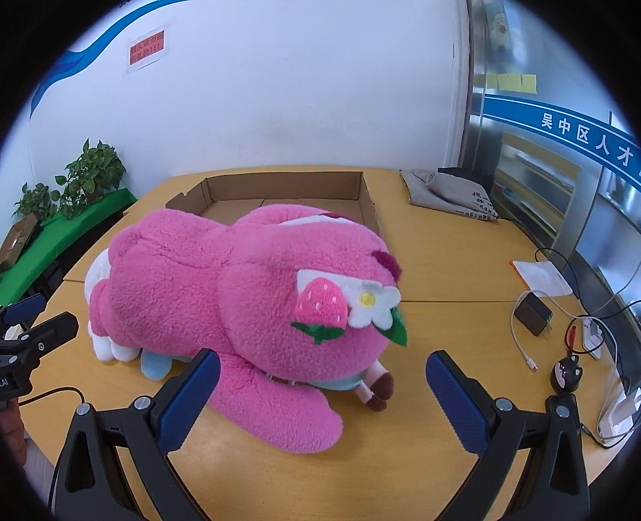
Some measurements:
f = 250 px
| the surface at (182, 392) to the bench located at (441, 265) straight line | 19 in |
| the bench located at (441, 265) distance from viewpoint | 18 in |
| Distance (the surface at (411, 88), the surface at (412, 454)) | 44 in |
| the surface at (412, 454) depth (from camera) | 8 in |
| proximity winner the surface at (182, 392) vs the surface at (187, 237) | the surface at (182, 392) |
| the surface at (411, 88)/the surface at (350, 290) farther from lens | the surface at (411, 88) |
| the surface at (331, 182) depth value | 25 in |
